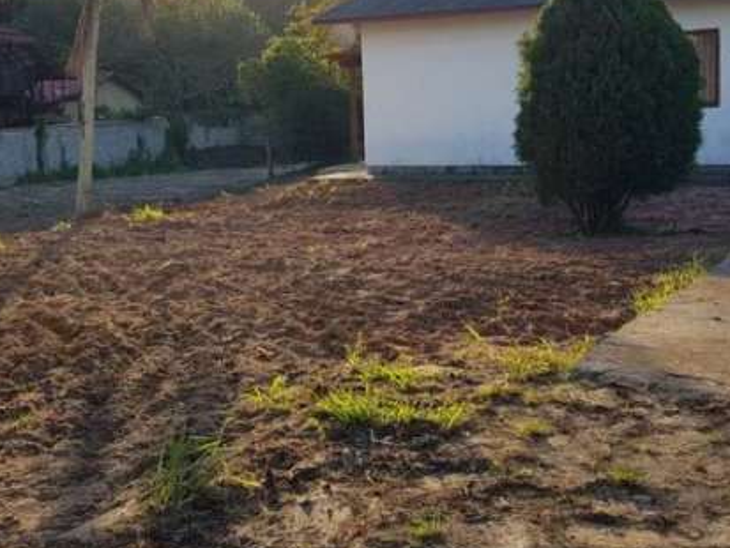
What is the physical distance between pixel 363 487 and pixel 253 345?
114 inches

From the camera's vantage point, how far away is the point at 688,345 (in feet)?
21.9

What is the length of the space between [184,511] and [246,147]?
39824 mm

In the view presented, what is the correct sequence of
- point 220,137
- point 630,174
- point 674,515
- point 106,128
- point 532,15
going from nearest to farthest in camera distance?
point 674,515 < point 630,174 < point 532,15 < point 106,128 < point 220,137

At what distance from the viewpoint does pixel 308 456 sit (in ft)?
17.1

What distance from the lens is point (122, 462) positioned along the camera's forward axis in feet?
18.1

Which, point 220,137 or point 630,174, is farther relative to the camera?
point 220,137

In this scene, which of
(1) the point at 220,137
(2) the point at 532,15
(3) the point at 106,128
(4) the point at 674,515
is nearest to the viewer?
(4) the point at 674,515

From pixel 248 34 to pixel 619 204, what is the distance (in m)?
35.4

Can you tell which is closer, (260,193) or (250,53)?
(260,193)

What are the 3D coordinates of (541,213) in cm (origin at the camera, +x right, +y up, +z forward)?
(223, 77, 1490)

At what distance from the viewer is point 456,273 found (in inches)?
403

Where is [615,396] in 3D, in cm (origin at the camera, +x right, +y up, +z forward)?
(122, -60, 579)

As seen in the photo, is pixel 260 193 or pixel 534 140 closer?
pixel 534 140

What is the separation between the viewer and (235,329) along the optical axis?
8190 millimetres

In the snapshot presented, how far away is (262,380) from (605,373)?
1892mm

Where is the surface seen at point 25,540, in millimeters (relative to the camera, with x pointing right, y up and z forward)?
(-1349, -1058, 4644)

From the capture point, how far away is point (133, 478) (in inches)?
208

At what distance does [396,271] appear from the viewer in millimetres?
10593

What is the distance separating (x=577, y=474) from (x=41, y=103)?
4512 centimetres

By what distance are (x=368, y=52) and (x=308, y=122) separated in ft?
24.2

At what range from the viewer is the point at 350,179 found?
21.9 meters

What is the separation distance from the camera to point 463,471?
16.2 feet
